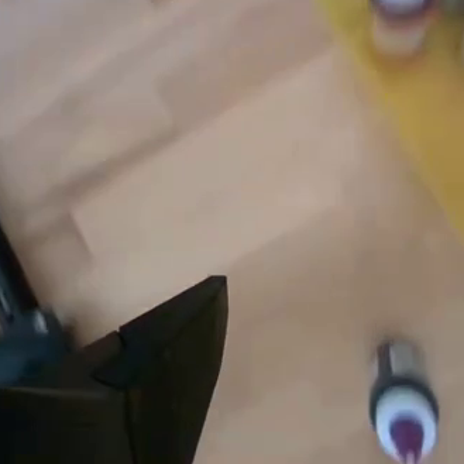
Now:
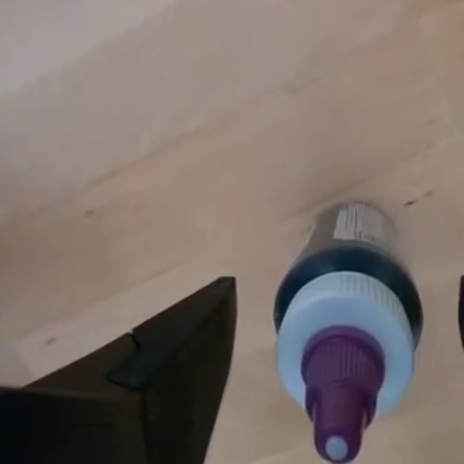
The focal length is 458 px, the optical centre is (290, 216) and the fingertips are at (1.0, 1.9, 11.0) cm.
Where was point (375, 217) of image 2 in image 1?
[408, 352]
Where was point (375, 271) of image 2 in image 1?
[415, 386]
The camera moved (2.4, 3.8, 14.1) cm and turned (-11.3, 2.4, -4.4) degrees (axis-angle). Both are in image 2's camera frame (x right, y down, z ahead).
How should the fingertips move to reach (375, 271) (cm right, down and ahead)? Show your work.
Same point in image 1: (415, 386)
Lens distortion: too large to triangulate
Depth by eye ≈ 9.8 cm
Right of the camera = (x - centre x) * depth / focal length = (375 - 290) * 9.8 / 458 = 1.8 cm
Down from the camera = (y - centre y) * depth / focal length = (271 - 216) * 9.8 / 458 = 1.2 cm
Offset = (right, down, depth) - fingertips = (1.8, 1.2, 9.8) - (1.0, 1.9, 11.0) = (0.8, -0.7, -1.2) cm
Between the fingers? maybe
